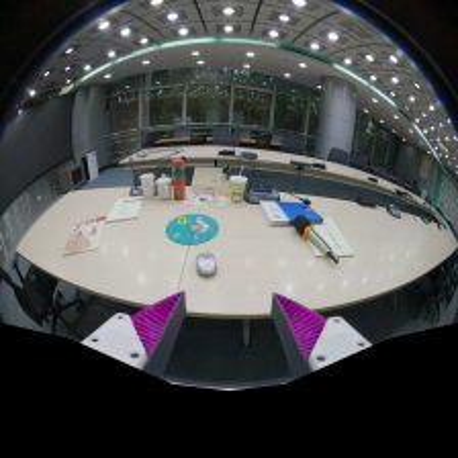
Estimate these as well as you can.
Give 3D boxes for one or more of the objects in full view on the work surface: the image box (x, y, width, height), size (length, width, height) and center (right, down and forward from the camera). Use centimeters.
1. silver computer mouse: [196, 254, 21, 22], [7.6, 5.5, 3.0], [-7.0, 11.3, 54.9] cm

